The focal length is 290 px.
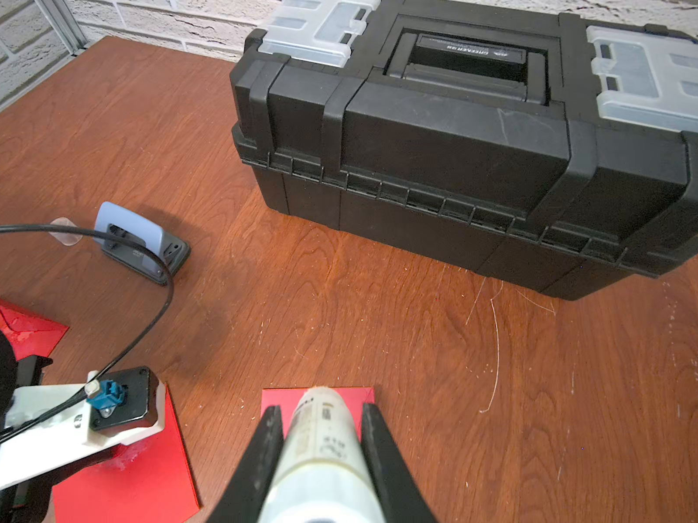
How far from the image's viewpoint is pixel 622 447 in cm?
28.6

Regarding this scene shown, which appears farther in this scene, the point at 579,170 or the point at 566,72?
the point at 566,72

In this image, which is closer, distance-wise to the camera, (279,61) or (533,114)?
(533,114)

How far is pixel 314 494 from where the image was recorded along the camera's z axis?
52 millimetres

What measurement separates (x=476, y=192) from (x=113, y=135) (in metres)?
0.55

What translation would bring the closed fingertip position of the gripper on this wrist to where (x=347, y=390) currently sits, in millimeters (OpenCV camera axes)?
(4, 69, 195)

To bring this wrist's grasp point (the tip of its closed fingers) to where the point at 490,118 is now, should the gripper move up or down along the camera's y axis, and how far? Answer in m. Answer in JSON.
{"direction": "up", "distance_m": 0.146}

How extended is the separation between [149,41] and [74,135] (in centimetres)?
28.9

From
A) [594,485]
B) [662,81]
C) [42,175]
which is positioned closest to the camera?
[662,81]

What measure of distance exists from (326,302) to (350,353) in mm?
59

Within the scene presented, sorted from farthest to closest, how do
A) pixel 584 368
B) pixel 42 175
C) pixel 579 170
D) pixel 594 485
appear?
pixel 42 175
pixel 584 368
pixel 594 485
pixel 579 170

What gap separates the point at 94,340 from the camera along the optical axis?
295 mm

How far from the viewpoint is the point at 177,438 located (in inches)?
10.30

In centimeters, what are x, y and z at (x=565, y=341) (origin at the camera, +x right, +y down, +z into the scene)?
(22.3, 7.8, 32.7)

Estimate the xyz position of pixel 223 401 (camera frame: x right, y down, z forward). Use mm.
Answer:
(-124, 127, 280)

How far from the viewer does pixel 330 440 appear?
0.216 feet

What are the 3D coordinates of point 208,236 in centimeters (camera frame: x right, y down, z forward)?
(-18.4, -3.0, 36.6)

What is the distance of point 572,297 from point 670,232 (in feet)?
0.40

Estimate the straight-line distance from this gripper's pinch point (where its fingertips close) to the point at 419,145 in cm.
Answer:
20.6

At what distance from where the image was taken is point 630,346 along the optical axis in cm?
32.8

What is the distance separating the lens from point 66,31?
598mm

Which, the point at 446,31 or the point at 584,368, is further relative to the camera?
the point at 584,368

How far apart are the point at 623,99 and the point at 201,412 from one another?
0.42m

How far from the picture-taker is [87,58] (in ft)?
1.80

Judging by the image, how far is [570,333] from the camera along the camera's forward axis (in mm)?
332

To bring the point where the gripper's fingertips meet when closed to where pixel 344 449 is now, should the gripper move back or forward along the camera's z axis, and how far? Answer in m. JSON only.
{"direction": "back", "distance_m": 0.030}

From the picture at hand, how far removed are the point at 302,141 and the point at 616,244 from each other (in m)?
0.27
